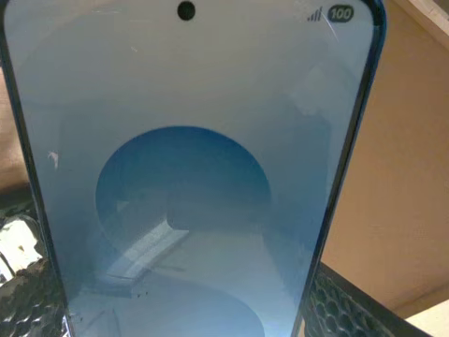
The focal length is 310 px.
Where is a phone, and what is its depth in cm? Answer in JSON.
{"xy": [187, 101], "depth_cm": 6.3}
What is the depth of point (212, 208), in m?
0.07
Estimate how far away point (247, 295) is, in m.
0.09
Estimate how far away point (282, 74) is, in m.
0.06
